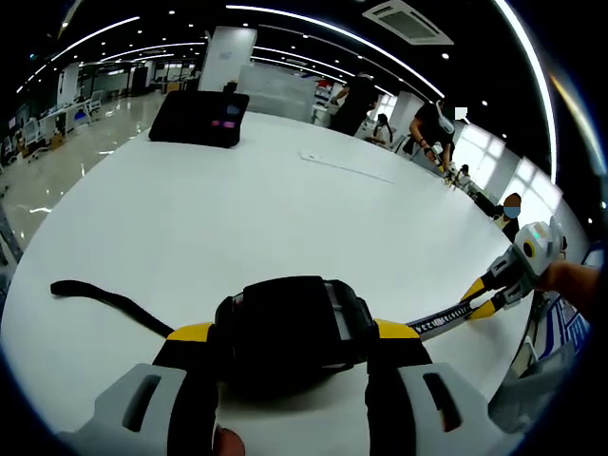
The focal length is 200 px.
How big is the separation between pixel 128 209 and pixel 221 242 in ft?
0.470

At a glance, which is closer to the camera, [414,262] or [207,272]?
[207,272]

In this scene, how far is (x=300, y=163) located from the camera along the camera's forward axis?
17.14 inches

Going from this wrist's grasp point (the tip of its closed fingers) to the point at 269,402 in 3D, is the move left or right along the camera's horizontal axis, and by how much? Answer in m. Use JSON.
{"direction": "left", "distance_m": 0.024}

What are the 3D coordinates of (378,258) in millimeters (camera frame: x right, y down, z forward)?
(107, 36, 254)

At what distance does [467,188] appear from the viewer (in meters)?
3.414

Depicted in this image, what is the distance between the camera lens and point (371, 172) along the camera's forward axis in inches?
22.39

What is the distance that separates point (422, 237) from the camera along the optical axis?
34.7 cm

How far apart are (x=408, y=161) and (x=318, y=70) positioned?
5.940 m

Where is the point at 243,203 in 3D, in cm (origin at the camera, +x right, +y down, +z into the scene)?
(-7.4, -3.7, 26.2)

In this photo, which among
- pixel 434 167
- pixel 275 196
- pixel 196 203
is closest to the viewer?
pixel 196 203

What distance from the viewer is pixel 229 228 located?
219 mm

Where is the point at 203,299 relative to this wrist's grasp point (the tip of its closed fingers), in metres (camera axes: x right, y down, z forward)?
(-0.082, -0.002, 0.031)

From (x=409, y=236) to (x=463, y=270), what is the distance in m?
0.150

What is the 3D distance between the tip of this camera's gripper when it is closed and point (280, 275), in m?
0.081

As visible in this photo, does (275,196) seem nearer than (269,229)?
No

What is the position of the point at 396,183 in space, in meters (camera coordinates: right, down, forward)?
(0.306, -0.150, 0.570)

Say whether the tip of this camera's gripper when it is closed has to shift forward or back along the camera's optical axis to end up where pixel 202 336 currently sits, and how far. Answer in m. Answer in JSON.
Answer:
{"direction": "back", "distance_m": 0.035}

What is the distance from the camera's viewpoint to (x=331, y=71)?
191.48 inches

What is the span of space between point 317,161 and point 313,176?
0.350 ft

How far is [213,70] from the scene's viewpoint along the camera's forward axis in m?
2.682

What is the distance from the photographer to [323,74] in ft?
16.258

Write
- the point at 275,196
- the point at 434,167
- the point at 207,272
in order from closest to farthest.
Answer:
the point at 207,272
the point at 275,196
the point at 434,167

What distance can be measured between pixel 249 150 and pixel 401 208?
372 mm

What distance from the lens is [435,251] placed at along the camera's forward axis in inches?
12.68

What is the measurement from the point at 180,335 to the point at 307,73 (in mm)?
7049
